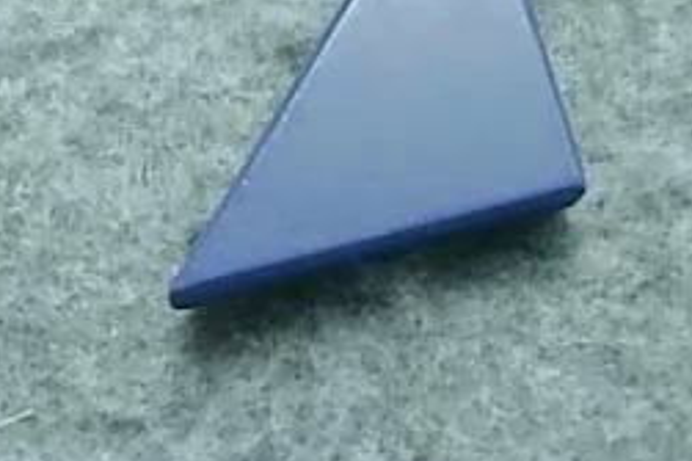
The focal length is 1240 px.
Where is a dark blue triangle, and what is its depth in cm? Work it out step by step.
Location: (414, 117)
Endpoints: (312, 57), (558, 209)
Apparent span = sqrt((558 - 312)^2 + (209 - 57)^2) = 289 px
Actual span ≈ 3.2 cm
Distance = focal length * actual span / apparent span = 1240 * 3.2 / 289 = 13.7 cm
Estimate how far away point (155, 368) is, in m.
0.143
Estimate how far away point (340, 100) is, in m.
0.137
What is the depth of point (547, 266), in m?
0.142
